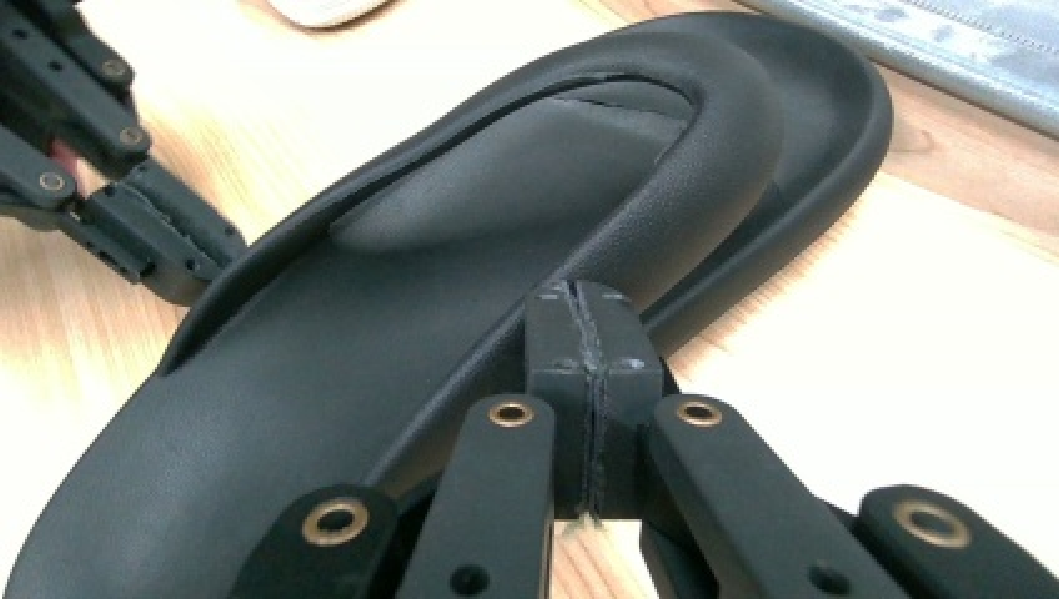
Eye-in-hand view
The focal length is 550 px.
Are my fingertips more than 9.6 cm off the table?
No.
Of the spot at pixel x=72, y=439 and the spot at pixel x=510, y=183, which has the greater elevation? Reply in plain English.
It's the spot at pixel x=510, y=183.
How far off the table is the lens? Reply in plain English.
It's 14.8 cm up.
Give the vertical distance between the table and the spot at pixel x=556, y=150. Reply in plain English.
It's 2.0 cm up.
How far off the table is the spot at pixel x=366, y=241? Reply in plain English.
It's 2.6 cm up.
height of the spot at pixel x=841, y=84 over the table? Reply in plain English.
It's 2.0 cm up.
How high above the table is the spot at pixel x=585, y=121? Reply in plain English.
Its height is 1.9 cm.
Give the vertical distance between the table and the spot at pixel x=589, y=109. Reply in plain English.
It's 1.9 cm up.
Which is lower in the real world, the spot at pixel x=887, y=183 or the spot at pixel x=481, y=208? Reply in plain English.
The spot at pixel x=887, y=183 is lower.
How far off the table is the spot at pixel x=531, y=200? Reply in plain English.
It's 2.1 cm up.
